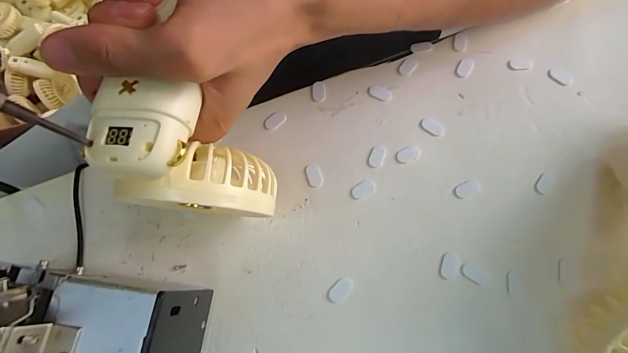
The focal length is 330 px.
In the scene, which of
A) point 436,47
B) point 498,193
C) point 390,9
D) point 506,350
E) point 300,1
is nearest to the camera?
point 300,1

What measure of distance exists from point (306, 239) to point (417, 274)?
8.0 cm

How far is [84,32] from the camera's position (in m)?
0.13

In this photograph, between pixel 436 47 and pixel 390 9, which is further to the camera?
pixel 436 47

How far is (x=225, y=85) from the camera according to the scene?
5.94 inches

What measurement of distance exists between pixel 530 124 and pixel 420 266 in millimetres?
142

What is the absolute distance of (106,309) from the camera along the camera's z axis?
0.15m

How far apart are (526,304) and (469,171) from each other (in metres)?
0.10

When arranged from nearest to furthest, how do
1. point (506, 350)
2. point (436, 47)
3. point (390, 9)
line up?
point (390, 9) → point (506, 350) → point (436, 47)

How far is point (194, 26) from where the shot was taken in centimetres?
12.4

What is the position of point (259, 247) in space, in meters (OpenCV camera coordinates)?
(-0.039, 0.051, 0.236)

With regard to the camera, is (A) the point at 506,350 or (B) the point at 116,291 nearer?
(B) the point at 116,291

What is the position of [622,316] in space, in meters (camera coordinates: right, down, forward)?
(0.166, 0.075, 0.178)

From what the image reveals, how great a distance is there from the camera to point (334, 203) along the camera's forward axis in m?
0.24

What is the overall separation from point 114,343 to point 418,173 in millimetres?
210

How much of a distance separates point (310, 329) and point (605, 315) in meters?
0.17

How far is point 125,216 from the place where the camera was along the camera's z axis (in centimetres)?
24.5

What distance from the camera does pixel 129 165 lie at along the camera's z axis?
0.14m

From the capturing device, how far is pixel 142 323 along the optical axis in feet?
0.49

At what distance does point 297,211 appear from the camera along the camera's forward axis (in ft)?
0.80

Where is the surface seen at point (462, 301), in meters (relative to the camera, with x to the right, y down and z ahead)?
(0.099, 0.084, 0.220)

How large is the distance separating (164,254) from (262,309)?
81mm

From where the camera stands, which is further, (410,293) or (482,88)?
(482,88)
